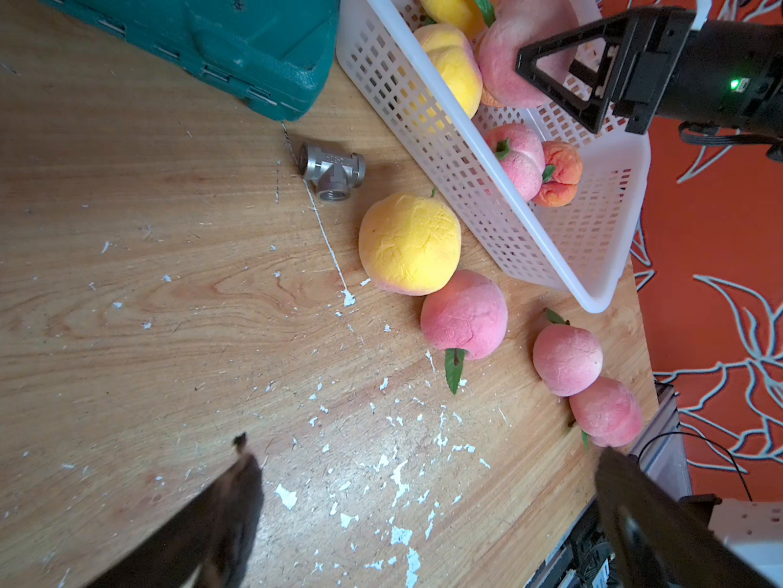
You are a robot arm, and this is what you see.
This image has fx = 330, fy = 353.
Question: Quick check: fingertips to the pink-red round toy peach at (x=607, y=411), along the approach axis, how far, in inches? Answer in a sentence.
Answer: The fingertips would draw level with the pink-red round toy peach at (x=607, y=411) after a forward move of 8.7 inches.

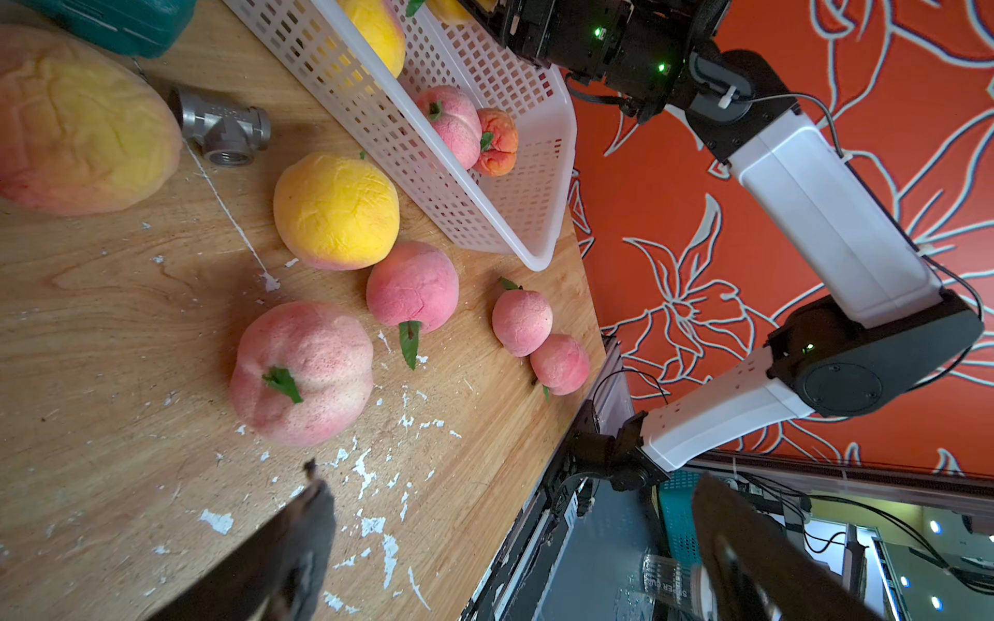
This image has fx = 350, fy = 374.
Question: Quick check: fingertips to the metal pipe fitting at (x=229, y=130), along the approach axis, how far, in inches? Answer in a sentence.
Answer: The fingertips would draw level with the metal pipe fitting at (x=229, y=130) after a forward move of 6.4 inches.

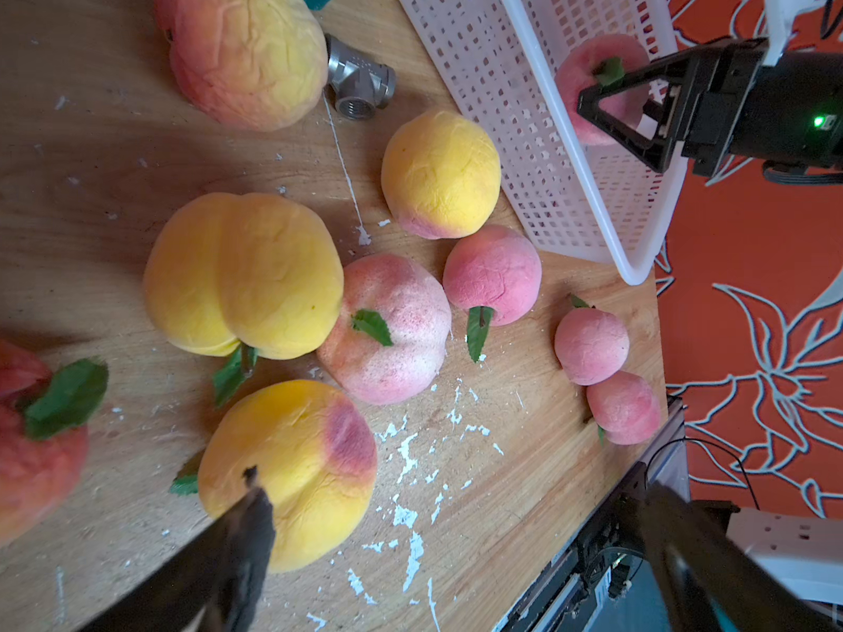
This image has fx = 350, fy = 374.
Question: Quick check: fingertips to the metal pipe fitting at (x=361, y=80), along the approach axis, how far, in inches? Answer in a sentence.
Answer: The fingertips would draw level with the metal pipe fitting at (x=361, y=80) after a forward move of 7.8 inches.

